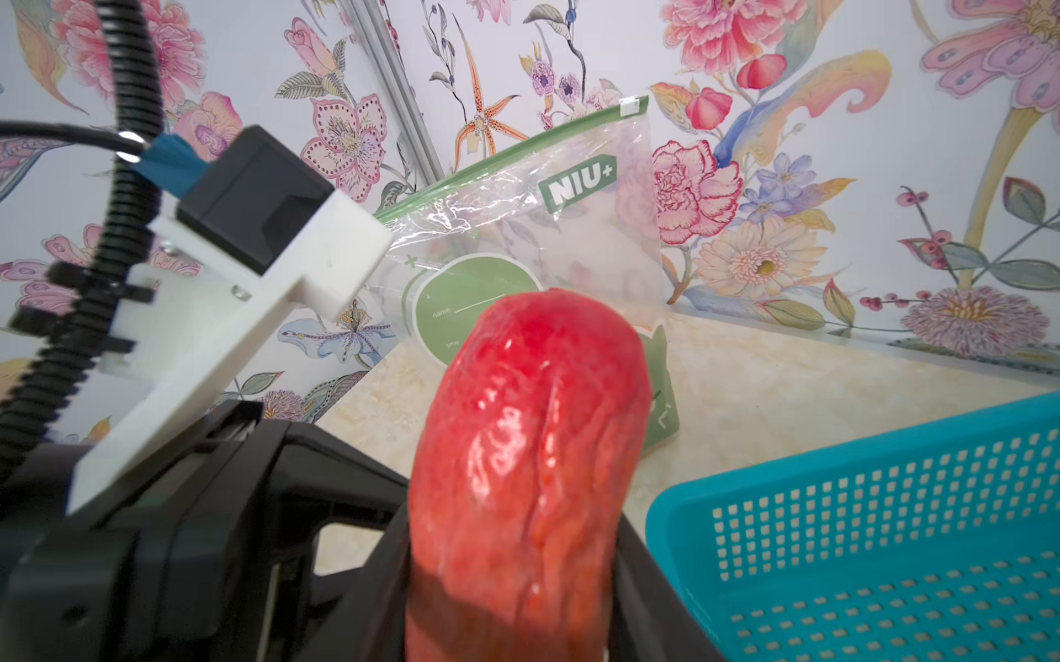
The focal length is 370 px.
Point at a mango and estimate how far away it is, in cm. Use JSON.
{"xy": [528, 447], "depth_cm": 6.6}
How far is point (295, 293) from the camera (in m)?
0.100
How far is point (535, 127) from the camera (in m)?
0.527
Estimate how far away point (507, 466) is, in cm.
6.6
